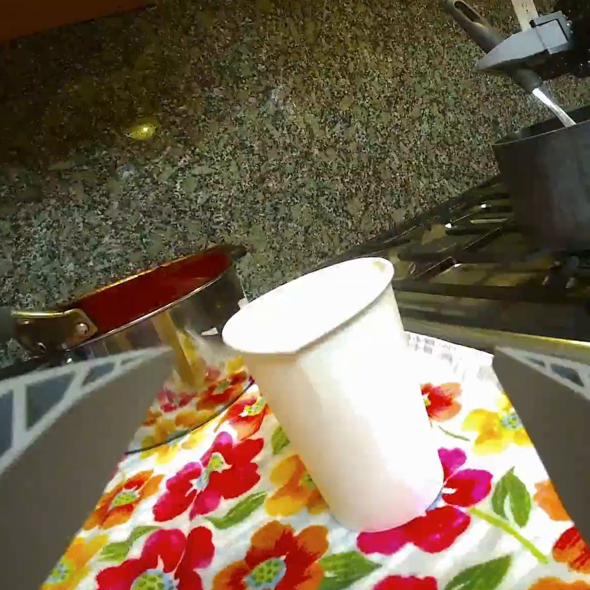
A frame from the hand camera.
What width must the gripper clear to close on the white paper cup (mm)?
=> 67 millimetres
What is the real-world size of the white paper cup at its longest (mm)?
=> 128 millimetres
